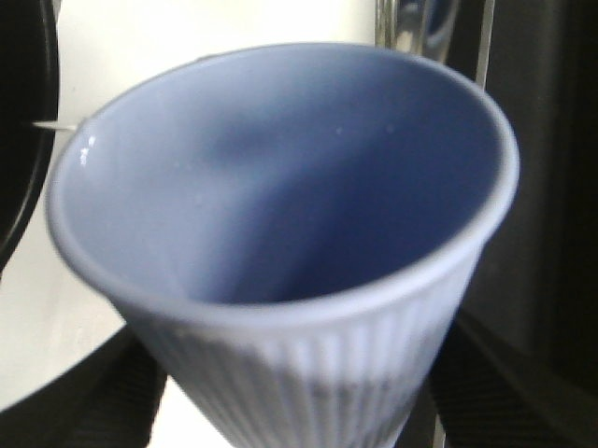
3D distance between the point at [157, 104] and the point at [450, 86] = 2.5 inches.
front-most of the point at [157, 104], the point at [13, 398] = The point at [157, 104].
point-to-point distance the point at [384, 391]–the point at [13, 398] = 15.2 inches.
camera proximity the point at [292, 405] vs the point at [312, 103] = The point at [292, 405].
